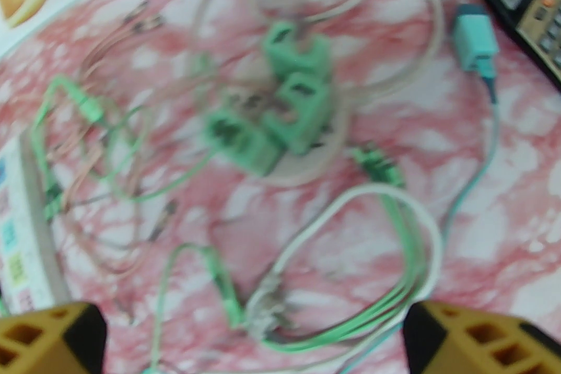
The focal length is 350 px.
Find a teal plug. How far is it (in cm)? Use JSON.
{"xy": [281, 49], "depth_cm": 21.0}
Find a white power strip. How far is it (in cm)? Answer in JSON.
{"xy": [31, 278], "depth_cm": 29.2}
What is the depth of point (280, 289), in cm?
25.2
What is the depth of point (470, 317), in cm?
7.1
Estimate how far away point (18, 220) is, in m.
0.314
